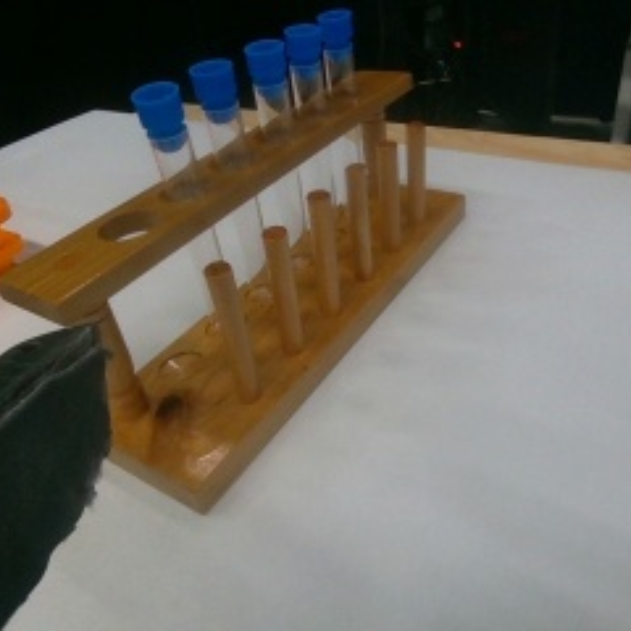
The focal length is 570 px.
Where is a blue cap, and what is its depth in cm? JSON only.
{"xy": [156, 98], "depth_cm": 19.7}
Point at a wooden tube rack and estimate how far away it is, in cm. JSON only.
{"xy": [195, 424], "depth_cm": 21.9}
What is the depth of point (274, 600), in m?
0.175
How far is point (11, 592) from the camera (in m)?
0.063
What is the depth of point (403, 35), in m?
1.588
